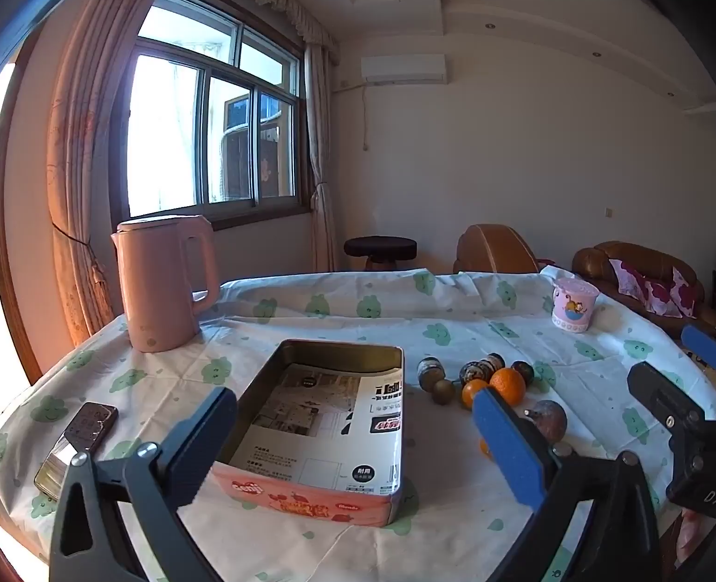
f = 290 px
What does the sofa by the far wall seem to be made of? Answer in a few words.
Brown leather or similar
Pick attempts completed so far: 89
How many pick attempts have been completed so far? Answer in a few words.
89 pick attempts
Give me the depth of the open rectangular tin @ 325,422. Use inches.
The open rectangular tin @ 325,422 sits 10.5 in from the camera.
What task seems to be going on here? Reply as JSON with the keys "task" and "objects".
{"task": "picking up or sorting items on a table", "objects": ["fruit", "open box"]}
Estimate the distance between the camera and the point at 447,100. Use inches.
The point at 447,100 has a depth from the camera of 82.7 in.
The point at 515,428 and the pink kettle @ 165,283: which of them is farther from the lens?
Between the point at 515,428 and the pink kettle @ 165,283, the object deeper in the scene is the pink kettle @ 165,283.
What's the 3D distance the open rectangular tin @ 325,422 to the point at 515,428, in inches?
Going straight from the open rectangular tin @ 325,422 to the point at 515,428 covers 9.1 in.
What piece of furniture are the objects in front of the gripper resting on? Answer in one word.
Table
